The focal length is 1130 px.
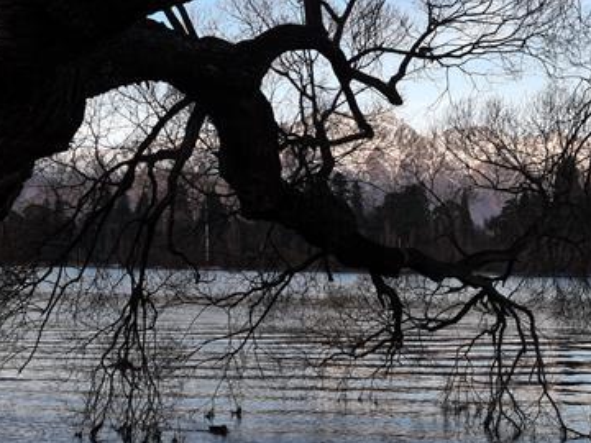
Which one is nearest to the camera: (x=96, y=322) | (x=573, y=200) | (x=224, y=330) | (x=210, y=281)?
(x=573, y=200)

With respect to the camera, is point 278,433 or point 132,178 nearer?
point 132,178

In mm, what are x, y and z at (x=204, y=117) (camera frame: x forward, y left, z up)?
(11339, 911, 1050)

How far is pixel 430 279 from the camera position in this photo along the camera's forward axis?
40.7 feet

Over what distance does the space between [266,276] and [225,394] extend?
1066 cm

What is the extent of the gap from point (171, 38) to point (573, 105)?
124 inches

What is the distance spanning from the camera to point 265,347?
1362 inches

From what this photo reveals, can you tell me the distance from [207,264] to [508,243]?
3.57m

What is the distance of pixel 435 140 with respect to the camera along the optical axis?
46.1ft

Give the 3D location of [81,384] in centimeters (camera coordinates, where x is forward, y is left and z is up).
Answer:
(2637, 489, -372)

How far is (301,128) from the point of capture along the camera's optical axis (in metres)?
13.2

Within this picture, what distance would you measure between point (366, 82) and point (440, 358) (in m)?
20.1

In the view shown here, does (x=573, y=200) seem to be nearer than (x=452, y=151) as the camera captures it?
Yes

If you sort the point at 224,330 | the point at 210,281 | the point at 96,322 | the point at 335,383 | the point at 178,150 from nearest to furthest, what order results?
the point at 178,150 < the point at 210,281 < the point at 96,322 < the point at 335,383 < the point at 224,330

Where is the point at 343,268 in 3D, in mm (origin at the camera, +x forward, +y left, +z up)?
(13002, -559, -530)

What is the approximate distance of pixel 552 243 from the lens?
10.6 m

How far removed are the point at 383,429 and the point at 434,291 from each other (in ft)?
31.7

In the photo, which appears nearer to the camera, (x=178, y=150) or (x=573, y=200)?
(x=573, y=200)

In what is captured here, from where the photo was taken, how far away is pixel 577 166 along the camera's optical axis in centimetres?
805

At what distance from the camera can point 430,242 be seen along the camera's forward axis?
42.8 feet

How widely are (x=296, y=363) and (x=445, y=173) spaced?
17959 millimetres

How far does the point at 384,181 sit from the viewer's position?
48.6 ft

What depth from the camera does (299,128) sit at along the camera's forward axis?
13292 mm
